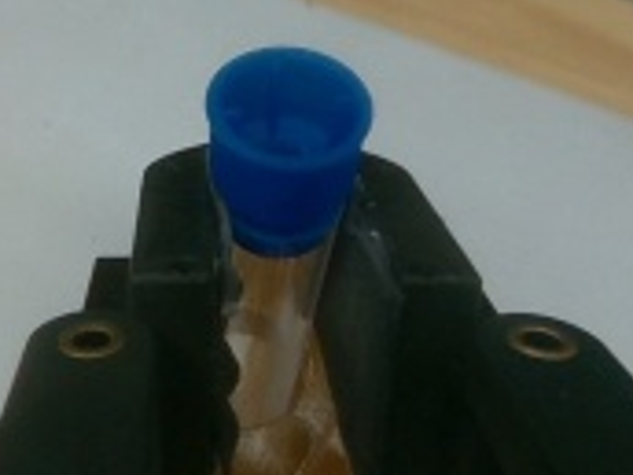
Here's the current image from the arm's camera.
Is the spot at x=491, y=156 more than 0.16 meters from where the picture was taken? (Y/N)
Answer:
Y
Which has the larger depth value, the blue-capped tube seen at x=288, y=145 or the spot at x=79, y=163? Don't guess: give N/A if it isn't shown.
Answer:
the spot at x=79, y=163
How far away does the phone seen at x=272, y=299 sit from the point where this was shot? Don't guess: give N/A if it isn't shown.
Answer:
N/A
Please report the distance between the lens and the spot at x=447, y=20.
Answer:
0.355 meters
